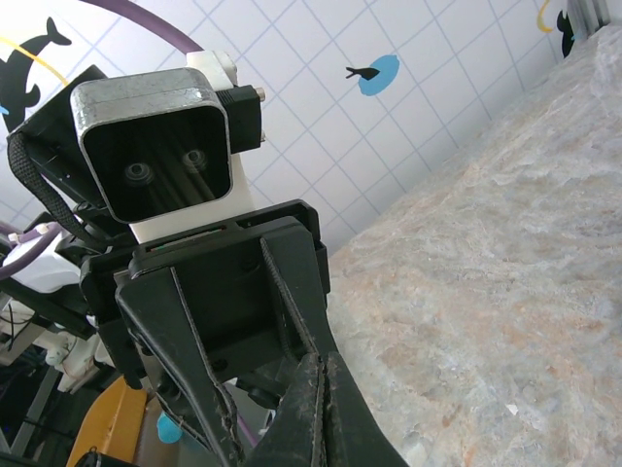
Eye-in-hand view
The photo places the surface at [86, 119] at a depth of 108 mm.
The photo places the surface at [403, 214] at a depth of 697 mm.
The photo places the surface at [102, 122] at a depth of 108 mm.
